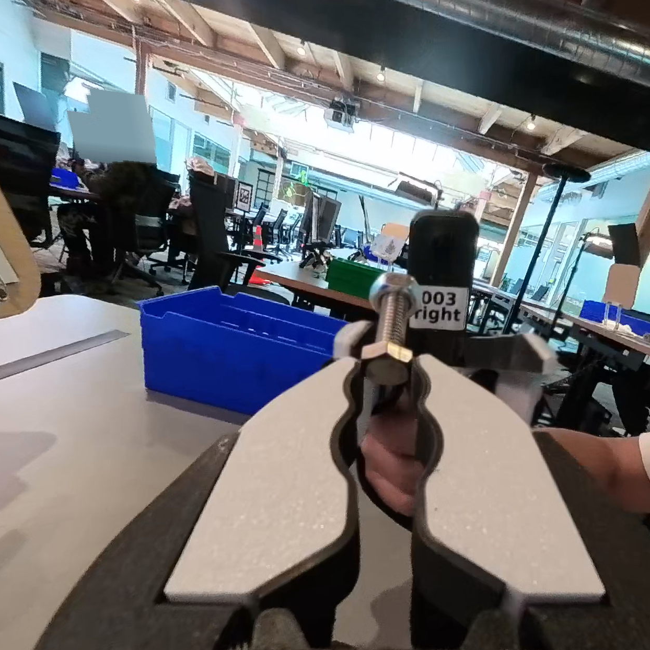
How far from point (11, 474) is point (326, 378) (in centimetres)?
34.1

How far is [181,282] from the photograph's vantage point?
472.8 cm

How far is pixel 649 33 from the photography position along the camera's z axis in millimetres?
3140

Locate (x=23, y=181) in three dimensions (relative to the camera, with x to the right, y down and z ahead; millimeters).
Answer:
(-1614, -734, 2801)

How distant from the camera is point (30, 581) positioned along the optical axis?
0.826 ft

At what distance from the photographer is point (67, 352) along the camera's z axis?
592mm

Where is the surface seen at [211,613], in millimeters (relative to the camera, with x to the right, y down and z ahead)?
(-16, 42, 57)

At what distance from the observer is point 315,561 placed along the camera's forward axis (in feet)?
0.205

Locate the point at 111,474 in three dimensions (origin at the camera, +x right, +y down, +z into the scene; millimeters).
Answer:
(-171, 128, 362)

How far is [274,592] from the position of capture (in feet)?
0.194

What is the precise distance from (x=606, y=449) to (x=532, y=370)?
376mm

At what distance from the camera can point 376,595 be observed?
270mm

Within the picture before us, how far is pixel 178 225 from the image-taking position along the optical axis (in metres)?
4.711

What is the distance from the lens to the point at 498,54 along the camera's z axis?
3.777 meters
